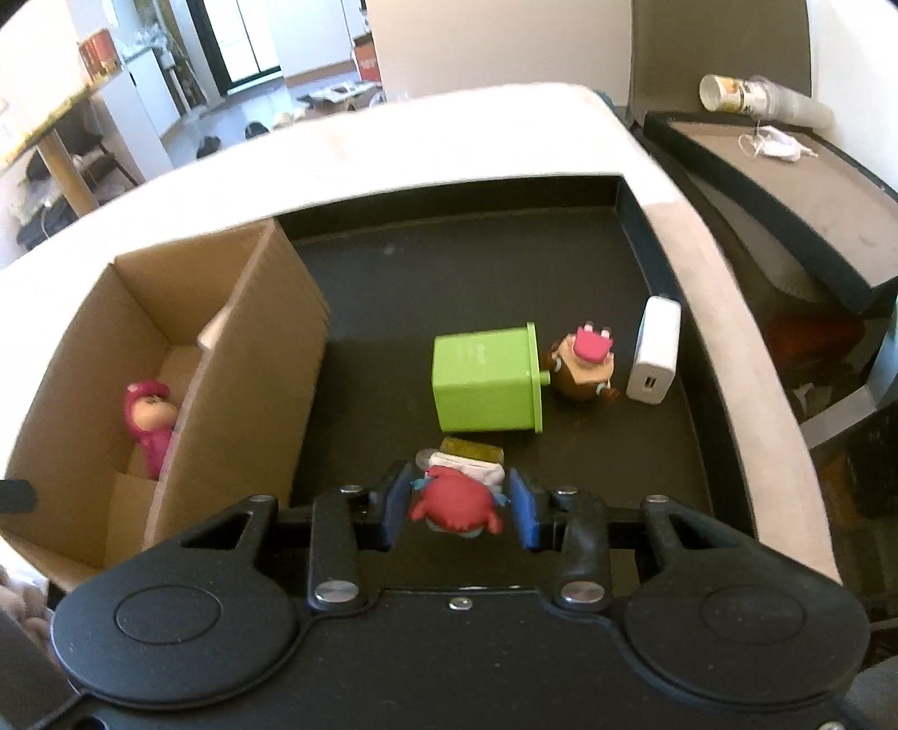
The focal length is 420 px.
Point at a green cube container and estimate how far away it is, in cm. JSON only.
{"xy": [486, 385], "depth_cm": 17.8}
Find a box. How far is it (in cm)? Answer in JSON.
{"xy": [169, 360], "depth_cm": 25.4}
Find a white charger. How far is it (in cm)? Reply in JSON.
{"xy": [654, 351], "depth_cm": 18.9}
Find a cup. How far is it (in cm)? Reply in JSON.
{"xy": [724, 93], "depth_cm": 41.2}
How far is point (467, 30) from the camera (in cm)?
102.8
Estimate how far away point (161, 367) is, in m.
0.251
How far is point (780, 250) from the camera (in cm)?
28.3
